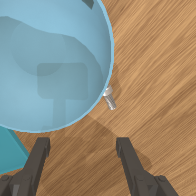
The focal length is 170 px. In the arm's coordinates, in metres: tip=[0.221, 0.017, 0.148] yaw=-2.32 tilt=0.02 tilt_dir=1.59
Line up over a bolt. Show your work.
Bolt: pixel (109, 98)
Where the gripper would land: (83, 99)
Gap right in the image: about 0.036 m
Gap up in the image: about 0.008 m
Image right, in the arm's axes = (cos(yaw), sin(yaw)) = (cos(-2.32), sin(-2.32)) = (-0.681, -0.732)
Image up, in the arm's axes = (-sin(yaw), cos(yaw)) = (0.732, -0.681)
Move = gap right * image right + gap up * image up = 0.036 * (-0.681, -0.732) + 0.008 * (0.732, -0.681) = (-0.019, -0.032) m
Goal = tip + move = (0.221, 0.017) + (-0.019, -0.032) = (0.202, -0.015) m
Length of the move = sqrt((-0.019)^2 + (-0.032)^2) = 0.037 m
Already lined up (within 0.02 m)? 0.037 >= 0.02, so no
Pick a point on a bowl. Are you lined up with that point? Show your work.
Bowl: pixel (24, 54)
Where the gripper would land: (83, 99)
Gap right in the image: about -0.078 m
Gap up in the image: about 0.067 m
Image right, in the arm's axes = (cos(yaw), sin(yaw)) = (cos(-2.32), sin(-2.32)) = (-0.681, -0.732)
Image up, in the arm's axes = (-sin(yaw), cos(yaw)) = (0.732, -0.681)
Move = gap right * image right + gap up * image up = -0.078 * (-0.681, -0.732) + 0.067 * (0.732, -0.681) = (0.102, 0.011) m
Goal = tip + move = (0.221, 0.017) + (0.102, 0.011) = (0.323, 0.028) m
Length of the move = sqrt(0.102^2 + 0.011^2) = 0.103 m
Lined up (within 0.02 m)? 0.103 >= 0.02, so no
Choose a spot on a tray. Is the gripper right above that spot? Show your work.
Tray: pixel (1, 138)
Where the gripper would land: (83, 99)
Gap right in the image: about -0.138 m
Gap up in the image: about -0.073 m
Image right, in the arm's axes = (cos(yaw), sin(yaw)) = (cos(-2.32), sin(-2.32)) = (-0.681, -0.732)
Image up, in the arm's axes = (-sin(yaw), cos(yaw)) = (0.732, -0.681)
Move = gap right * image right + gap up * image up = -0.138 * (-0.681, -0.732) + (-0.073) * (0.732, -0.681) = (0.041, 0.151) m
Goal = tip + move = (0.221, 0.017) + (0.041, 0.151) = (0.262, 0.168) m
Length of the move = sqrt(0.041^2 + 0.151^2) = 0.156 m
Lined up (within 0.02 m)? 0.156 >= 0.02, so no
